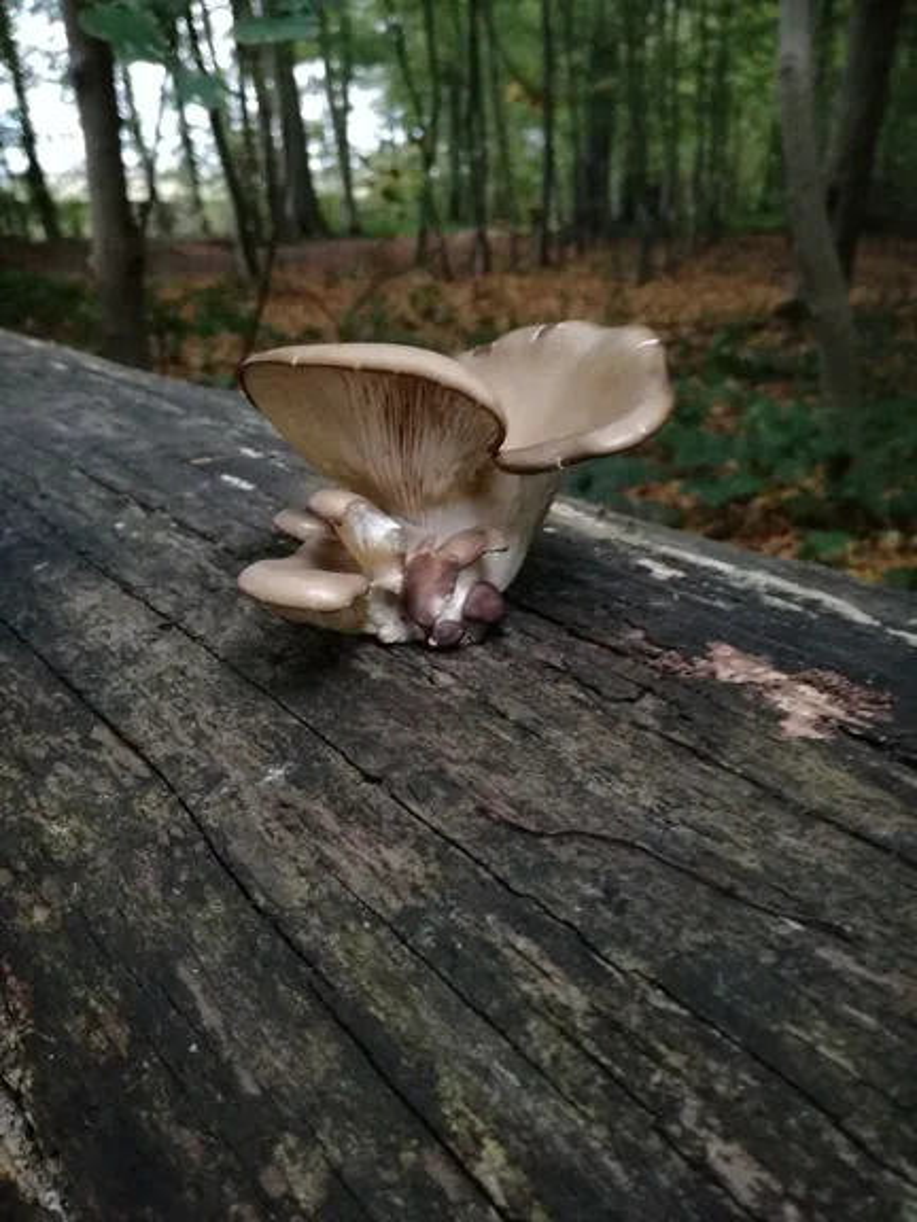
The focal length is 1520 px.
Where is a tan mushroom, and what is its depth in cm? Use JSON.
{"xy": [440, 469], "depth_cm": 43.4}
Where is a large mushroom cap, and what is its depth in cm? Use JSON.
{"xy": [381, 419], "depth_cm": 42.3}
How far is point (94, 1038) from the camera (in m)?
0.339
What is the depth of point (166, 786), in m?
0.396
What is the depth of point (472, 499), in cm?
44.4
